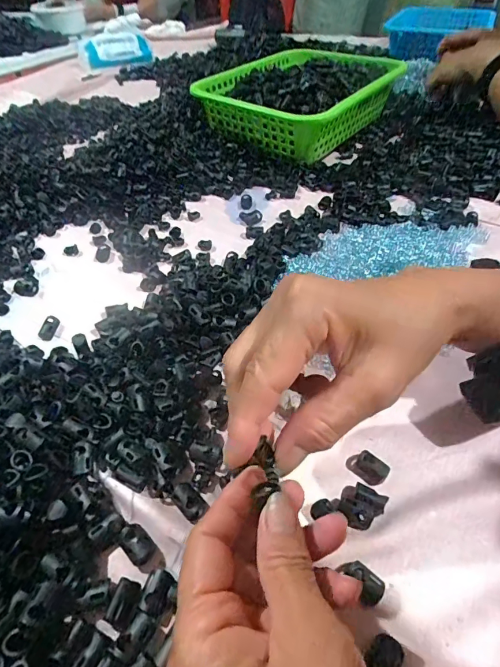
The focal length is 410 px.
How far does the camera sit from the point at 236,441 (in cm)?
18.9

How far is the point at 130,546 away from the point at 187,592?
7.8 centimetres

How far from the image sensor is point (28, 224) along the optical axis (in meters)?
0.456

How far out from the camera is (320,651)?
0.145 m

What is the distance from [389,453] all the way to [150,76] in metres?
0.894

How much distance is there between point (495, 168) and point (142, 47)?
0.788 meters

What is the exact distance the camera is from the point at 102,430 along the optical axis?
0.272m

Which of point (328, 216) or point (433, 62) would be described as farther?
point (433, 62)

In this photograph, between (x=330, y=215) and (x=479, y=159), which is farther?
(x=479, y=159)

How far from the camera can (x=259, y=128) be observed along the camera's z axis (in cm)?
51.7

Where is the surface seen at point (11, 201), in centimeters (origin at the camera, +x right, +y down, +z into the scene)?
(-27.3, -15.2, 46.4)

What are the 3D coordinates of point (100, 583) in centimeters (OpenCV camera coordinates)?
(-7.8, 12.9, 21.9)

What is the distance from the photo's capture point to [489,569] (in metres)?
0.227

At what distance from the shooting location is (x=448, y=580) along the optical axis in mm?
224

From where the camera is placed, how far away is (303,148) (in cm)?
51.0

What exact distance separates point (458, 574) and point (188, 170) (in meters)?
0.488

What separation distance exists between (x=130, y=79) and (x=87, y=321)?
27.73 inches

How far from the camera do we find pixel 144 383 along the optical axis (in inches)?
11.60

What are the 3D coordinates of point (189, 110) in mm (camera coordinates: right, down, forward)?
(-86, -317, 566)

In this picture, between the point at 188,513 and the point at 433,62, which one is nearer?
the point at 188,513

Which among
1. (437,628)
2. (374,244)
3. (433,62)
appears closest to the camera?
(437,628)

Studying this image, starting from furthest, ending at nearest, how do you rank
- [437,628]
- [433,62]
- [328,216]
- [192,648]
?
[433,62] → [328,216] → [437,628] → [192,648]
